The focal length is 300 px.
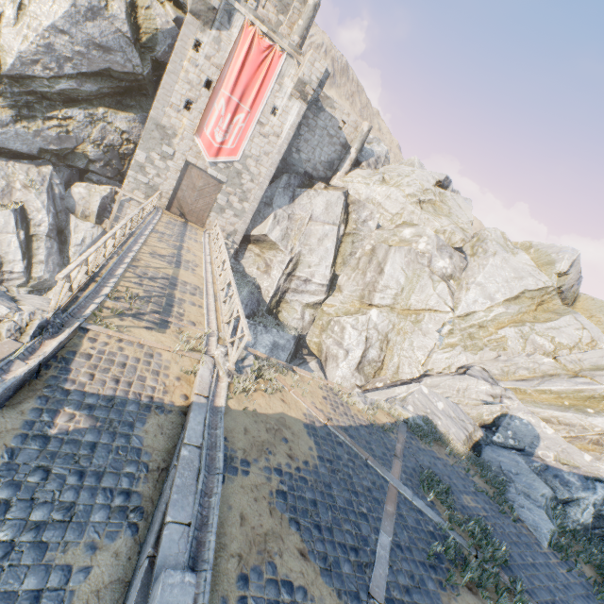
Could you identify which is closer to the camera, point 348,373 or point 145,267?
point 145,267

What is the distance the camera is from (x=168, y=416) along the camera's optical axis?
21.5 ft

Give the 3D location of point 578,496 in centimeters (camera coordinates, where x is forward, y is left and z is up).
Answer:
(1112, -1017, -718)

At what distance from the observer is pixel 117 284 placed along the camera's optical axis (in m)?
9.54

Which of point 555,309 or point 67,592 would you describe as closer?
point 67,592

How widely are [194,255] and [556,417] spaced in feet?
65.3

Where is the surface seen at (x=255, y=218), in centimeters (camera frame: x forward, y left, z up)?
(2609, 404, 722)

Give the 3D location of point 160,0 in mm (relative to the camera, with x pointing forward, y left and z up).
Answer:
(20453, 9555, 20421)

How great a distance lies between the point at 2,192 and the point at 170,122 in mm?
11179

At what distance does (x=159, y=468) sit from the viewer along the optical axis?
222 inches

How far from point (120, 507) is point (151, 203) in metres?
17.5

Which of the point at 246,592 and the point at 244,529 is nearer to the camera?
the point at 246,592

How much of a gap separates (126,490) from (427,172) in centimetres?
3441

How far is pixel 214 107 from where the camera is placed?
20.9 meters

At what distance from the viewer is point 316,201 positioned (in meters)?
26.7

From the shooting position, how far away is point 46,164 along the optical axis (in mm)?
20047

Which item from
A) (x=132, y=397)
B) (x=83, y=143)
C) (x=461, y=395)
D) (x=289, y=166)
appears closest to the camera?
(x=132, y=397)

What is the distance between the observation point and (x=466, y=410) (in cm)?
1574

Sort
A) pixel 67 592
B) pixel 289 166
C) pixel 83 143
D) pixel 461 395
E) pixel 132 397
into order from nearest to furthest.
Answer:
pixel 67 592 < pixel 132 397 < pixel 461 395 < pixel 83 143 < pixel 289 166

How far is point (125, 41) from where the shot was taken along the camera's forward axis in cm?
1916

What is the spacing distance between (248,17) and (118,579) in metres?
27.0

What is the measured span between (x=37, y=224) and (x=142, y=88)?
1174 cm

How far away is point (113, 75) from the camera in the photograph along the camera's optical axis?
19.8 m
